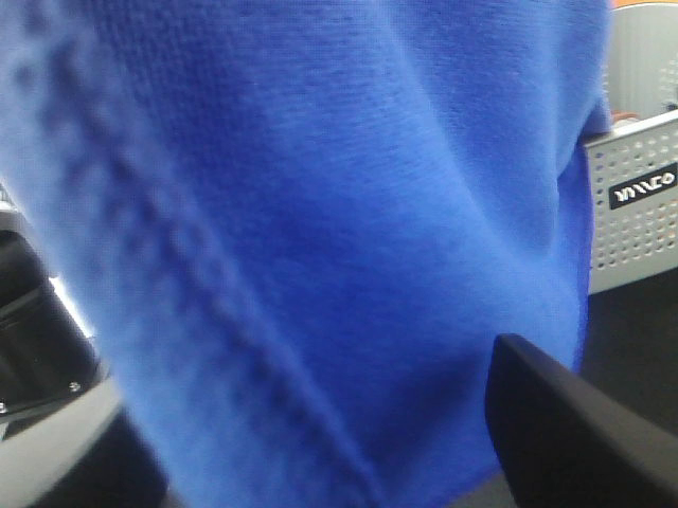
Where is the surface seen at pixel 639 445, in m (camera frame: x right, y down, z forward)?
(0.042, 0.029, 0.075)

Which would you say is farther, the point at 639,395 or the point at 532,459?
the point at 639,395

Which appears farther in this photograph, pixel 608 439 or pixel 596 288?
pixel 596 288

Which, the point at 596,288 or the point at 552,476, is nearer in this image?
the point at 552,476

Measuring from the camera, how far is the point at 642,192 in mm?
336

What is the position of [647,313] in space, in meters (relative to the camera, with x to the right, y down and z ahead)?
(0.212, 0.054, 0.367)

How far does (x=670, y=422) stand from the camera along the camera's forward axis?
0.31 metres

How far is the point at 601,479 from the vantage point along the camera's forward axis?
3.09 inches

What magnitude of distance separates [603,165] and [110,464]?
315 mm

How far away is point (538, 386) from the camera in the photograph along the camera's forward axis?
97mm

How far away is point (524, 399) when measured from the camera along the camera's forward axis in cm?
10.3

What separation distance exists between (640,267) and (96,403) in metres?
0.38

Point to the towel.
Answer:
(319,212)

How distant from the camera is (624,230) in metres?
0.35

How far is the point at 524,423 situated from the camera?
4.06 inches

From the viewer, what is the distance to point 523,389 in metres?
0.10

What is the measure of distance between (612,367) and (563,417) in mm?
295

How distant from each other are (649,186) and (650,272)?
0.247ft
